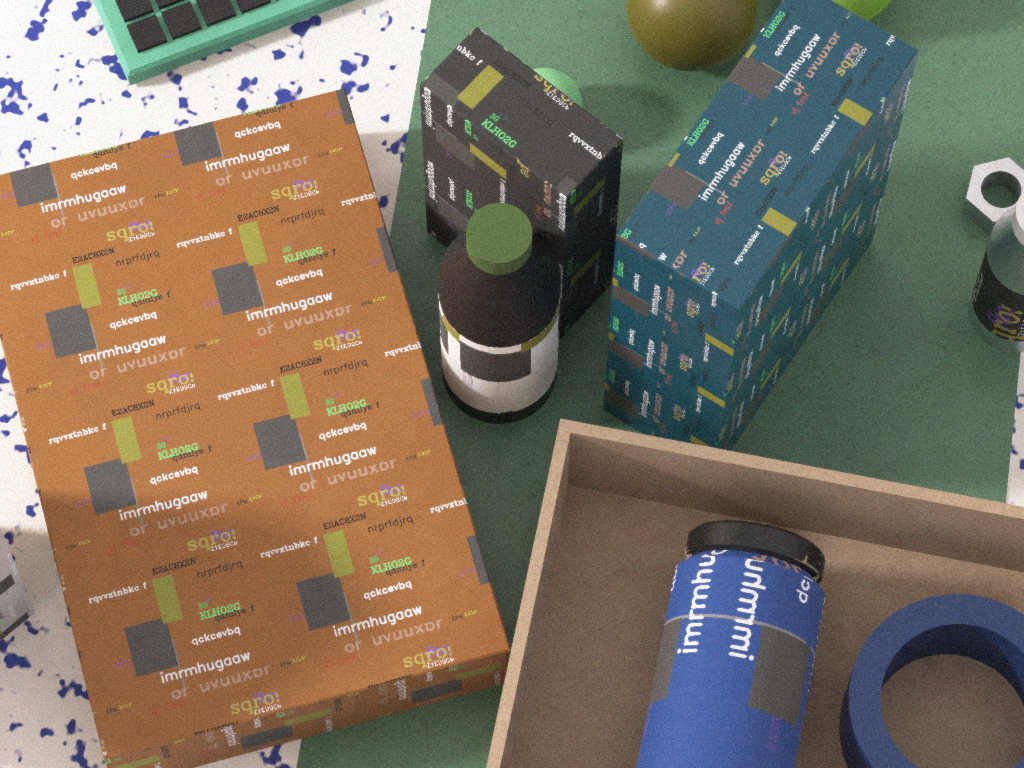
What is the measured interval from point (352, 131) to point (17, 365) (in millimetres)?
202

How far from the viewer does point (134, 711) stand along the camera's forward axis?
1.595 meters

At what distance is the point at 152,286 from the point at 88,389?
6.1cm

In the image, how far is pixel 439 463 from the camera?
64.60 inches

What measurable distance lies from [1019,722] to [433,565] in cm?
29.0

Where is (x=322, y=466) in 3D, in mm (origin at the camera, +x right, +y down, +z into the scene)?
(-90, 39, 1640)

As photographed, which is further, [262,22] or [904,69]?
[262,22]

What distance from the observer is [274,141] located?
1703mm

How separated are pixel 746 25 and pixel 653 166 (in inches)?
3.38

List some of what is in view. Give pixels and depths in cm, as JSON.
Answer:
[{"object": "box", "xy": [521, 163], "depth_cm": 157.4}]

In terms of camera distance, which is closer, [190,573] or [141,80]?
[190,573]

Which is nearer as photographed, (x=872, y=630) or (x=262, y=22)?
(x=872, y=630)

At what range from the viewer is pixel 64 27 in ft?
5.861

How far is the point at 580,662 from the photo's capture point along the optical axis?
1657mm

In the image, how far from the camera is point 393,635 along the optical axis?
1.609 m

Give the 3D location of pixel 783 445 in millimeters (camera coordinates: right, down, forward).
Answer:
(134, 30, 1701)

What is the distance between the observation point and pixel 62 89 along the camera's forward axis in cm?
177.3

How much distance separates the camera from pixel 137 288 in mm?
1674
